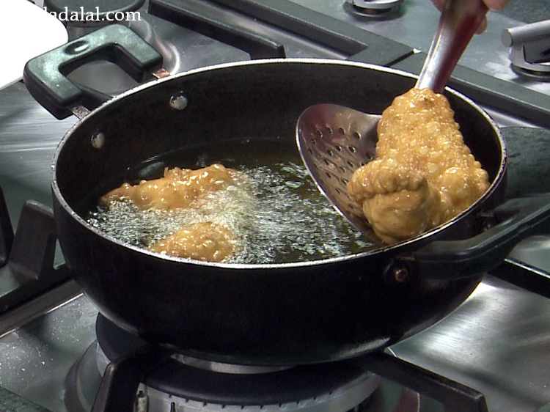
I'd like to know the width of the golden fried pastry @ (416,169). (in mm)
77
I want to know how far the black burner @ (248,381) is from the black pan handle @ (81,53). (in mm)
256
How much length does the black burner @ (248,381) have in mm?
128
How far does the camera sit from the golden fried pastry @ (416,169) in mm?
656
